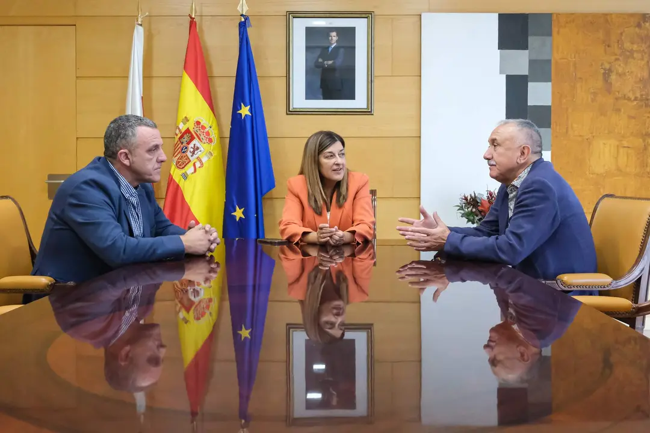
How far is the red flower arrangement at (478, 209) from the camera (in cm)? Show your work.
Opposite edges: (488, 189), (467, 223)
Actual size ~ 29.3 cm
Size in pixels = sqrt((488 - 467)**2 + (223 - 189)**2) = 40 px
Focal length ~ 570 px
Depth = focal length * actual size / size in pixels = 570 * 29.3 / 40 = 417.5 cm
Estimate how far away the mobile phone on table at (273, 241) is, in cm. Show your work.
Opposite edges: (256, 240), (289, 243)
Actual size ~ 15.9 cm
Size in pixels = sqrt((289 - 256)**2 + (243 - 240)**2) = 33 px
Depth = focal length * actual size / size in pixels = 570 * 15.9 / 33 = 274.6 cm
